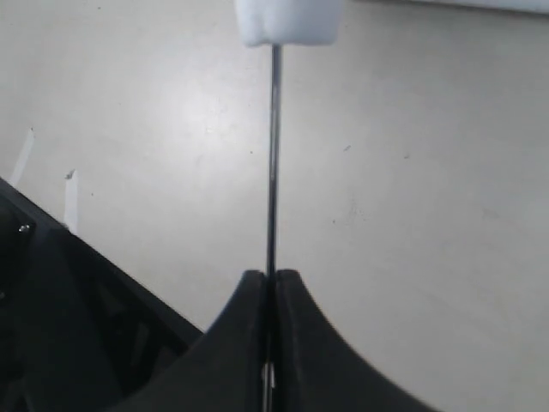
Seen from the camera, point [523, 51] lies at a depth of 23 centimetres.
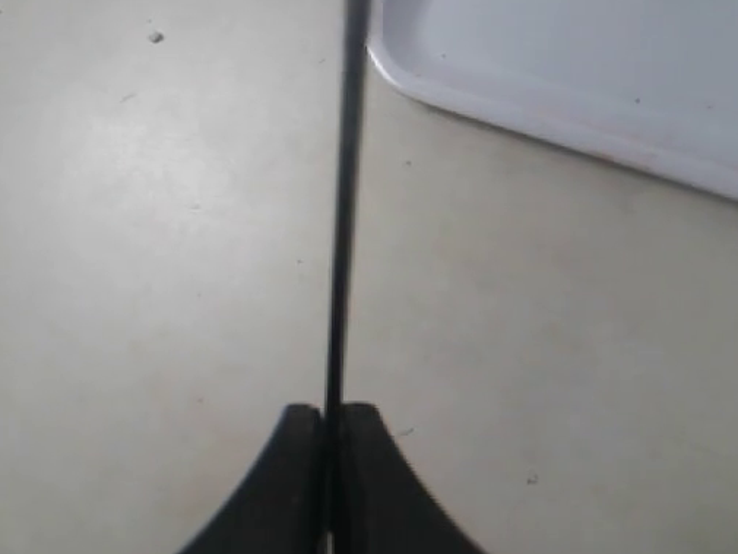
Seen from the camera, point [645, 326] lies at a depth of 21 centimetres.
